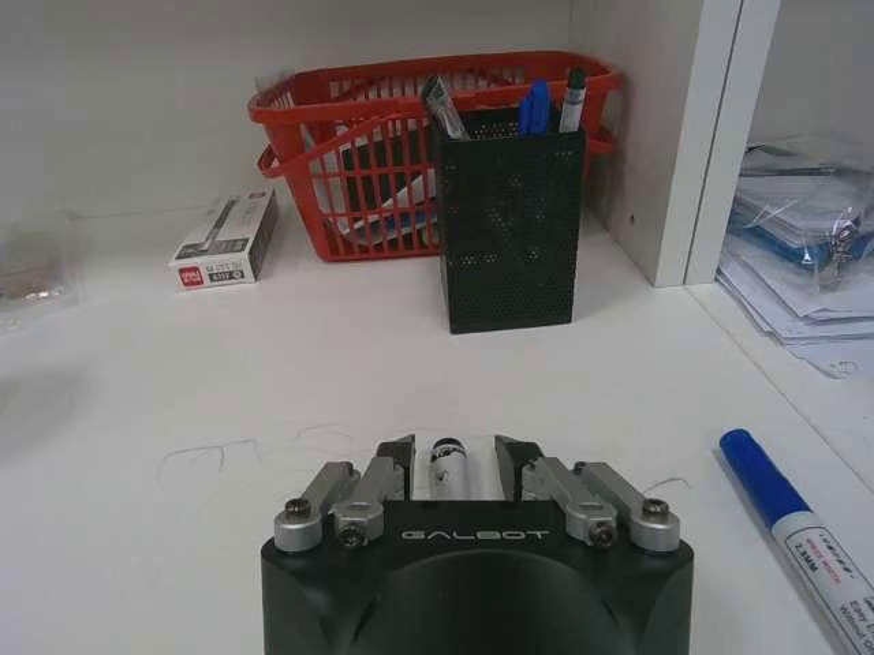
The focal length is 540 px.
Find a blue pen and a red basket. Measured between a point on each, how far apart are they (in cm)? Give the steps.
Blue pen: pixel (836, 583), depth ≈ 16.1 cm
Red basket: pixel (344, 128), depth ≈ 34.1 cm
Gap in the image plane ≈ 27.2 cm
Depth gap = 34.1 − 16.1 = 18.0 cm
Distance = √(gap in the image plane² + depth gap²) = √(27.2² + 18.0²) = 32.6 cm
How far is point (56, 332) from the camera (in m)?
0.355
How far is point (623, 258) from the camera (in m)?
0.378
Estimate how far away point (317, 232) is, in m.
0.389
